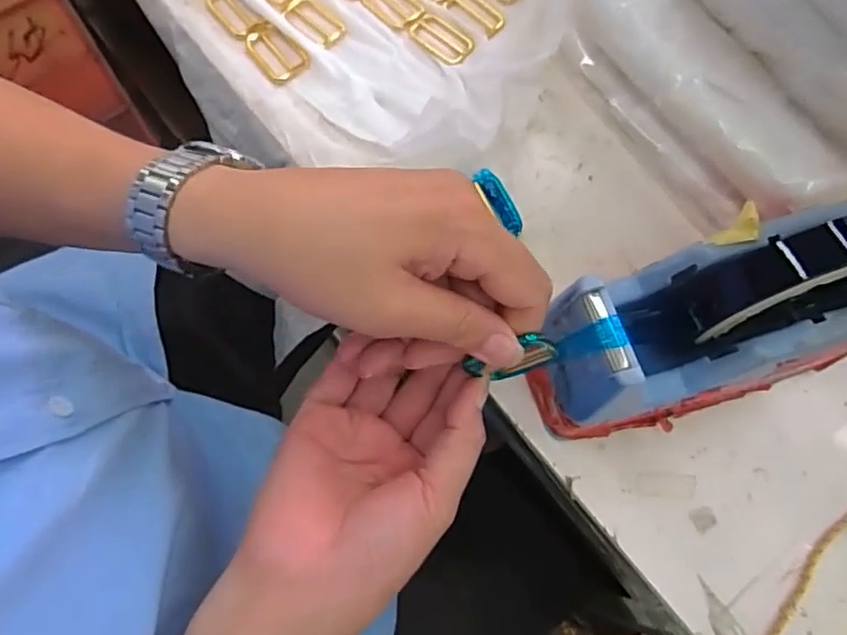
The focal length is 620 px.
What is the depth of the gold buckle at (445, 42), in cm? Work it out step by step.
Edge pixels: (411, 22), (463, 62)
Physical span ≈ 4.7 cm
Span in the image = √((463 - 411)² + (62 - 22)²) = 66 px
Distance from the camera = focal length × physical span / span in the image = 620 × 4.7 / 66 = 44.2 cm
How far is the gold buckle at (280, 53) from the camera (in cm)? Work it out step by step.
Edge pixels: (250, 29), (298, 76)
Physical span ≈ 4.7 cm
Span in the image = √((298 - 250)² + (76 - 29)²) = 67 px
Distance from the camera = focal length × physical span / span in the image = 620 × 4.7 / 67 = 43.5 cm
